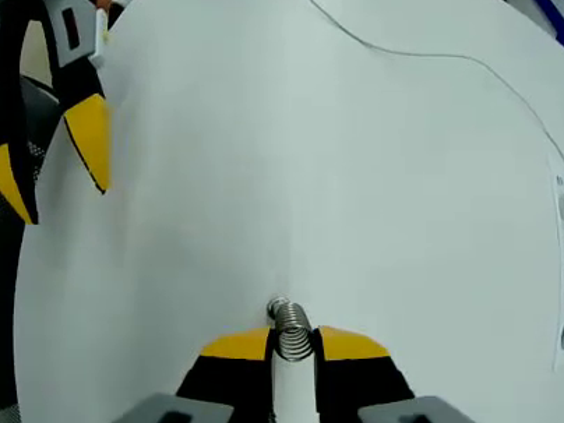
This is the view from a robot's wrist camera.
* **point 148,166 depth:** 20.9 centimeters
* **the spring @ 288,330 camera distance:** 11.7 centimeters
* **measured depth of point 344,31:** 27.3 centimeters
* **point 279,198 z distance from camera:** 21.6 centimeters
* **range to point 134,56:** 23.3 centimeters
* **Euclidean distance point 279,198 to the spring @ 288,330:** 11.6 centimeters
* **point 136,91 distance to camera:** 22.4 centimeters
